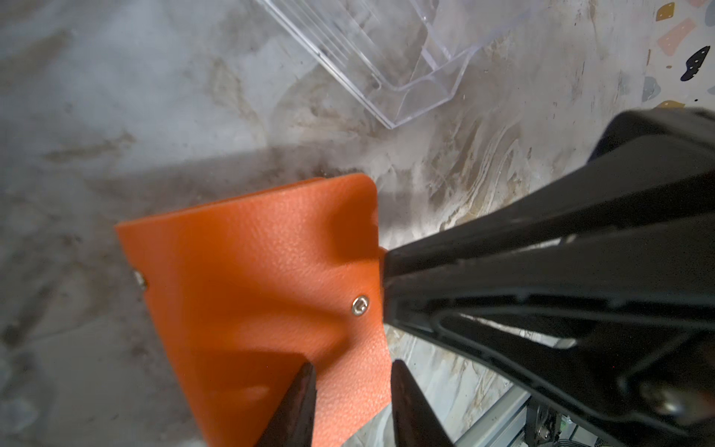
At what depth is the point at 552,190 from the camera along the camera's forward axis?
0.067m

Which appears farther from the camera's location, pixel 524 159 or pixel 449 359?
pixel 524 159

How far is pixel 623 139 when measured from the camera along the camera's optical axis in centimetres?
8.0

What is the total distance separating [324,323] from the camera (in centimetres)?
9.5

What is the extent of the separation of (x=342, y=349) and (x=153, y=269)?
0.069 m

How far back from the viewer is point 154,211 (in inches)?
2.98

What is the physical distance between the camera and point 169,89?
0.244ft

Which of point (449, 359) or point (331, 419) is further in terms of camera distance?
point (449, 359)

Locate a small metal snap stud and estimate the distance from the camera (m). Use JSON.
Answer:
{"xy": [360, 306], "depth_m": 0.103}

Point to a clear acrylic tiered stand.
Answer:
(406, 58)

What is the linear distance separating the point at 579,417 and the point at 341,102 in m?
0.127

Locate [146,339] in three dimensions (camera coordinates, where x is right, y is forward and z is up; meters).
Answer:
(-0.064, 0.078, -0.030)

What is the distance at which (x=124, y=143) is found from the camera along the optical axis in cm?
7.0

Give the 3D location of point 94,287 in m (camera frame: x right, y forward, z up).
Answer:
(-0.072, 0.070, -0.014)

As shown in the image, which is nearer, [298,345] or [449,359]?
[298,345]

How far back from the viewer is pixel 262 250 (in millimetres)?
78

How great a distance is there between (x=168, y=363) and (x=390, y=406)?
0.387 feet

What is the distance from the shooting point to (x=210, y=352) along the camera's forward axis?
7.5cm
